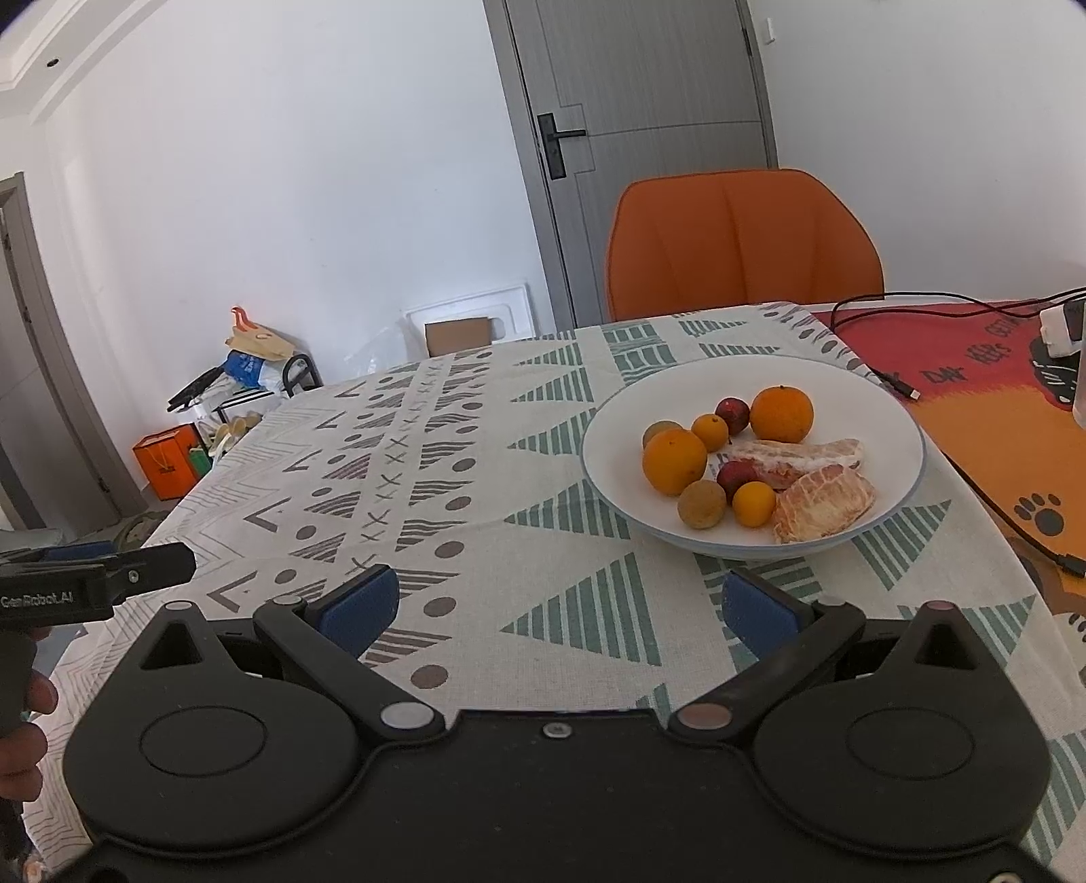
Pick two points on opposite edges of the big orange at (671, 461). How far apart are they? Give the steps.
True span ≈ 3.8 cm
Edge pixels: (648, 479), (700, 440)
Span in the image = √((700 − 648)² + (479 − 440)²) = 65 px
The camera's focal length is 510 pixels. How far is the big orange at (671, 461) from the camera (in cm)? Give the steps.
Distance from the camera = focal length × true span ÷ span in the image = 510 × 3.8 ÷ 65 = 29.8 cm
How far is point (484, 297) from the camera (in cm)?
175.3
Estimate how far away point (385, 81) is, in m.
1.343
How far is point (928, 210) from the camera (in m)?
0.764
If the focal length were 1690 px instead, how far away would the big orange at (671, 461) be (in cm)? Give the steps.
Distance from the camera = focal length × true span ÷ span in the image = 1690 × 3.8 ÷ 65 = 98.8 cm
